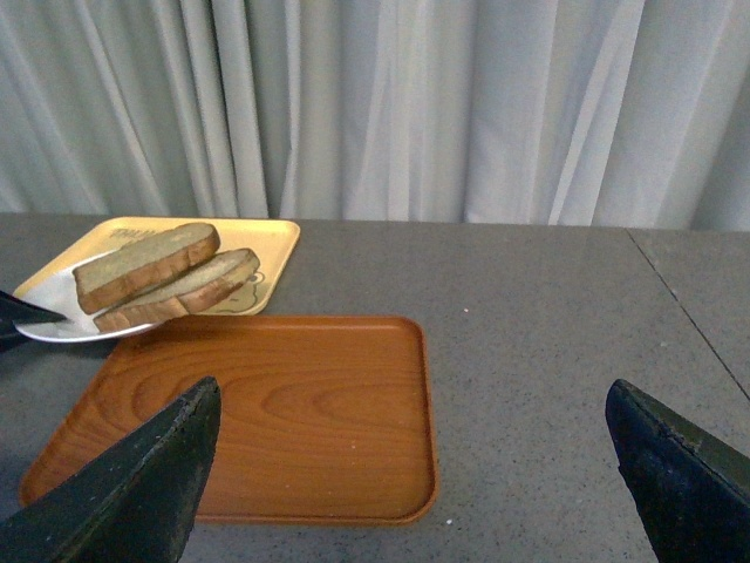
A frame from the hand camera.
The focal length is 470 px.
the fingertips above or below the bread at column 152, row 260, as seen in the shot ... below
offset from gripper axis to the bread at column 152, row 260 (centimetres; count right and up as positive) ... -21.3, -12.3
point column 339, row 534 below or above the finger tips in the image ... below
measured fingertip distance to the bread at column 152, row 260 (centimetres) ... 39.2
